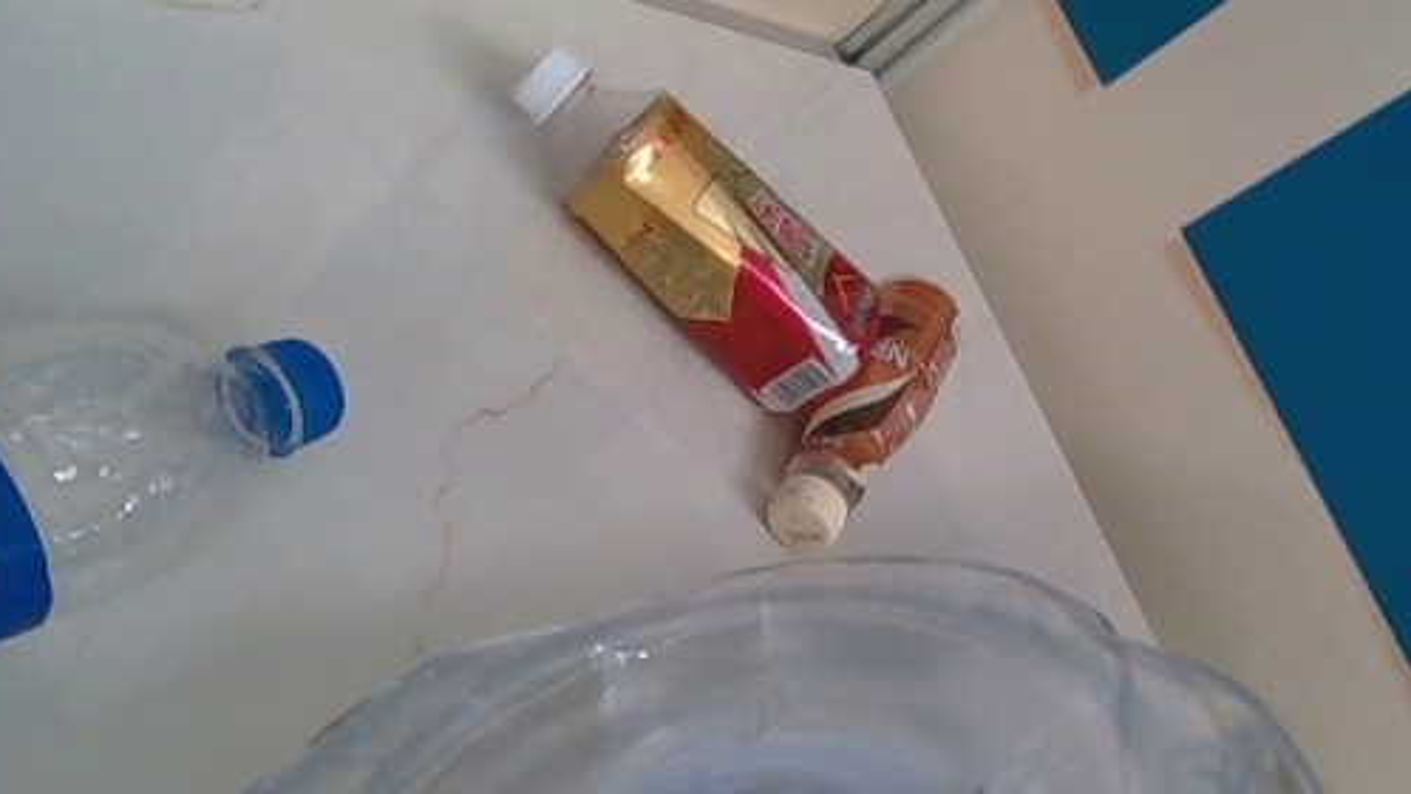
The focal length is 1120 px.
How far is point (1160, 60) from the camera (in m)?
0.733
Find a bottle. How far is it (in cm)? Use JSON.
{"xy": [92, 449], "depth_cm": 28.8}
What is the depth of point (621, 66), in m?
0.561
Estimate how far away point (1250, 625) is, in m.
0.745
